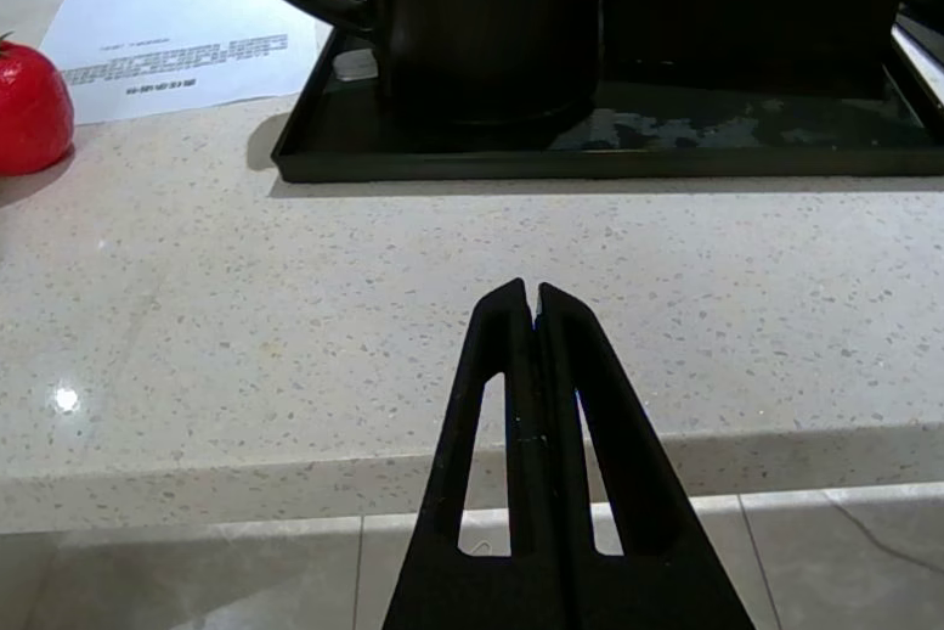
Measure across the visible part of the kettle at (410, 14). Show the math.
Physical size ≈ 16.2 cm
Edges: (310, 14), (598, 14)
Size in the image = 598 - 310 = 288 px
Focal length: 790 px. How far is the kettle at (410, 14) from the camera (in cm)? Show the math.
Depth = focal length · physical size / size in the image = 790 · 16.2 / 288 = 44.4 cm
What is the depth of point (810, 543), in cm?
116.4
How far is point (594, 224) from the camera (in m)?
0.388
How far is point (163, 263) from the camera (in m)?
0.390
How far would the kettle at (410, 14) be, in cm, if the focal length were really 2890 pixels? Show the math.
Depth = focal length · physical size / size in the image = 2890 · 16.2 / 288 = 162.6 cm
